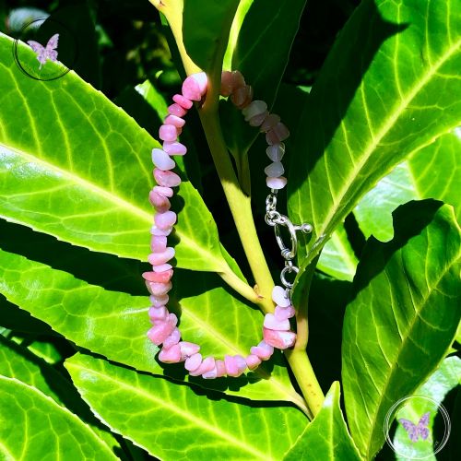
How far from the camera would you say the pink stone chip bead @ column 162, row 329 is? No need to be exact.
0.33 metres

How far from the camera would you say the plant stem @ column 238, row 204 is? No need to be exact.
0.32 metres

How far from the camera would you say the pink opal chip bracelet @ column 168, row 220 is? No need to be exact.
0.32 metres

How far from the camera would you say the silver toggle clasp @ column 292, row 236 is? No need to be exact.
0.32 metres

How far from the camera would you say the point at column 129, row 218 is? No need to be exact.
0.32 metres

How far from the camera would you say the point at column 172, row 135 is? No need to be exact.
0.32 metres

